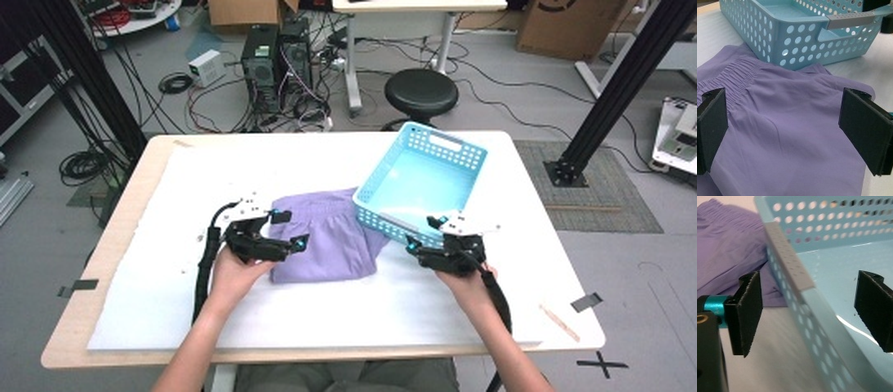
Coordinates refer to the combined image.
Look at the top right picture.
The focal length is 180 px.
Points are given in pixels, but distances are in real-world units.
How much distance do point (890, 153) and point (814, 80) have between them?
159mm

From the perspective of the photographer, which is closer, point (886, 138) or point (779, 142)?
point (886, 138)

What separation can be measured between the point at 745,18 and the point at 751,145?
205 mm

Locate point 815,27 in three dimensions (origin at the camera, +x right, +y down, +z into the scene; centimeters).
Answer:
(2.4, -8.8, 22.6)

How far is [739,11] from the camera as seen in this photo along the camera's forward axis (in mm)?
289

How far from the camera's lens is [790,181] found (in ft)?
0.509

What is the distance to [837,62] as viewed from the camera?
31.6 centimetres

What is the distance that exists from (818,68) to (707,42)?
193 millimetres

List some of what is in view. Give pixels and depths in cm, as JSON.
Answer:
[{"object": "basket", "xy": [774, 33], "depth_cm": 20.8}, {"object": "purple cloth", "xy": [787, 135], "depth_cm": 18.6}]

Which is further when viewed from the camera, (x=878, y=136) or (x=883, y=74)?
(x=883, y=74)

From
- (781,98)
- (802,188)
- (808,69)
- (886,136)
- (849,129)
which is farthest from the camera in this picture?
(808,69)

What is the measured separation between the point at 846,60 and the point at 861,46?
3.2 cm

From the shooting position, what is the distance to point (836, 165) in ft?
0.581

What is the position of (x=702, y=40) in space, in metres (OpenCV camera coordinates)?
(-0.162, -0.101, 0.289)

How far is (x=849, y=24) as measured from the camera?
9.52 inches

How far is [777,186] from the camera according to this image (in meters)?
0.149

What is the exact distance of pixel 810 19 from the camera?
216 millimetres

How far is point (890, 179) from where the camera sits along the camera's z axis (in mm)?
180
